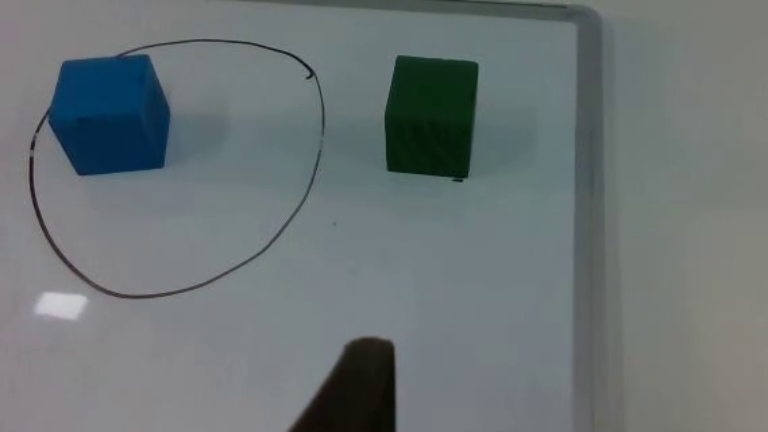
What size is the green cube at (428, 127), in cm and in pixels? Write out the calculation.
Physical span ≈ 6.8 cm
Endpoints: (424, 174), (435, 58)
Span in pixels = sqrt((435 - 424)^2 + (174 - 58)^2) = 117 px
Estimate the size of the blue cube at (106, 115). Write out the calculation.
Physical span ≈ 7.2 cm
Endpoints: (49, 121), (169, 109)
Span in pixels = sqrt((169 - 49)^2 + (121 - 109)^2) = 121 px
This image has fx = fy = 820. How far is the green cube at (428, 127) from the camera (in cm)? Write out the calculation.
Distance = focal length * physical span / span in pixels = 820 * 6.8 / 117 = 47.7 cm
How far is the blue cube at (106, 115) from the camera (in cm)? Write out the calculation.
Distance = focal length * physical span / span in pixels = 820 * 7.2 / 121 = 48.8 cm
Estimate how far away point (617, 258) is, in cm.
45.2
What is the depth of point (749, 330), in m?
0.422
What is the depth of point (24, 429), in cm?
39.0
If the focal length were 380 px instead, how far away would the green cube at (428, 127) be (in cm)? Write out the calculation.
Distance = focal length * physical span / span in pixels = 380 * 6.8 / 117 = 22.1 cm
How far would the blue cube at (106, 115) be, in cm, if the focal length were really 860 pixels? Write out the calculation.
Distance = focal length * physical span / span in pixels = 860 * 7.2 / 121 = 51.2 cm
